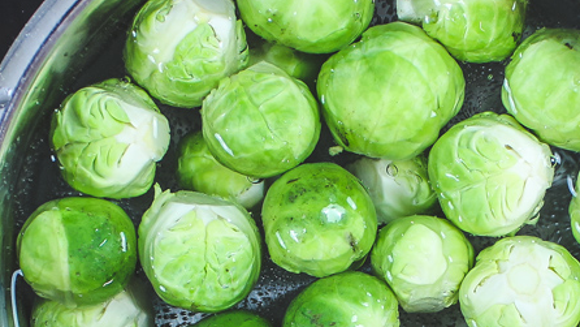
**Can the hand, opened 49 mm, get around the green brussels sprout at (390, 91)? (Y/N)**
Y

**I'd like the distance from the camera to the green brussels sprout at (390, 91). In mm, please. Leave out the unit.**
376

